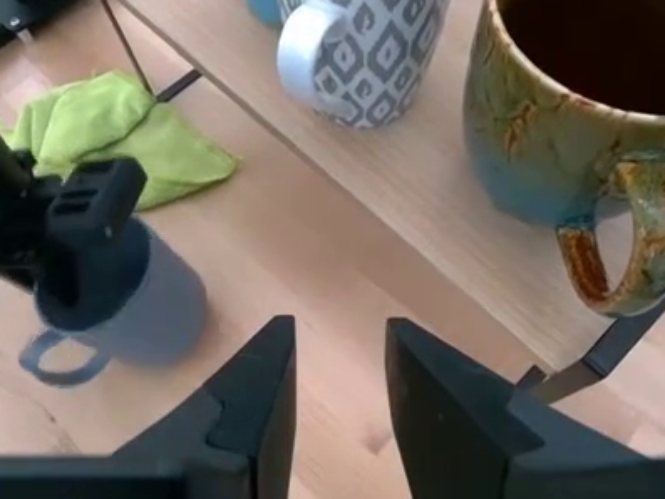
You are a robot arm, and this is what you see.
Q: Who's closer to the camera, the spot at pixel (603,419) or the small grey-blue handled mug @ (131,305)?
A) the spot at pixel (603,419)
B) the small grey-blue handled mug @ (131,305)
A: B) the small grey-blue handled mug @ (131,305)
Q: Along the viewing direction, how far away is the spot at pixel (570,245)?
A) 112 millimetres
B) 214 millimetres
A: B) 214 millimetres
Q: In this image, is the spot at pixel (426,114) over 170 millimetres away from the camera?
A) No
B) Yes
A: B) Yes
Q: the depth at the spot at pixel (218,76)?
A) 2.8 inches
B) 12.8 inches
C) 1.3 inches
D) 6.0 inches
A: B) 12.8 inches
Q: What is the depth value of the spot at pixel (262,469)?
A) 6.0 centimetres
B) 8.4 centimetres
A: A) 6.0 centimetres
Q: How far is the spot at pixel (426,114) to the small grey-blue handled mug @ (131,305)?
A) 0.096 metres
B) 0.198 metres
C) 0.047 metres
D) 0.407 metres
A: B) 0.198 metres
